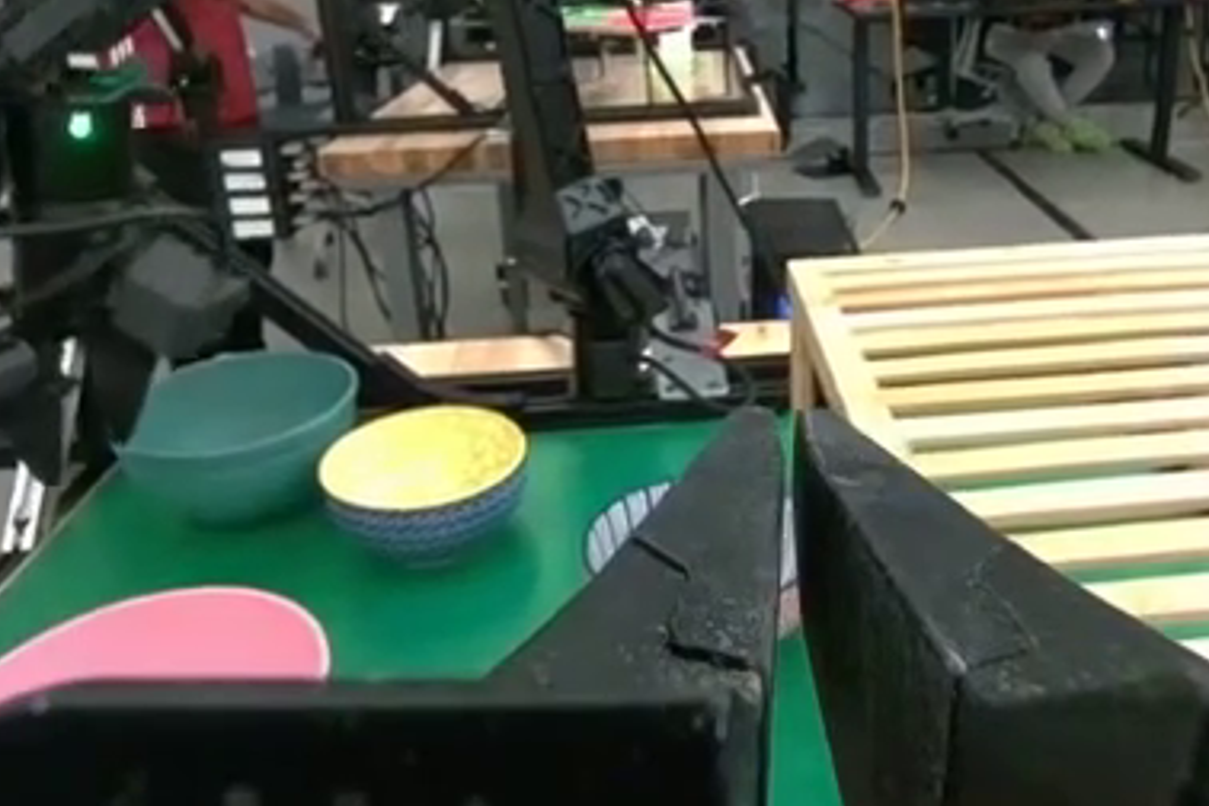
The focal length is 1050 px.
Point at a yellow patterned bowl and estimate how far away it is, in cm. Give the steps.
Location: (423, 474)
Edges: (324, 486), (522, 486)
Size in the image = 522 − 324 = 198 px
True size ≈ 11.7 cm
Distance from the camera = focal length × true size / size in the image = 1050 × 11.7 / 198 = 62.0 cm
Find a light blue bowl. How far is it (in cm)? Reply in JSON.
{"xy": [244, 417], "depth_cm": 70.6}
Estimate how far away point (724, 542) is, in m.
0.075
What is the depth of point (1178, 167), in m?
4.308
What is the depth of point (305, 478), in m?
0.641
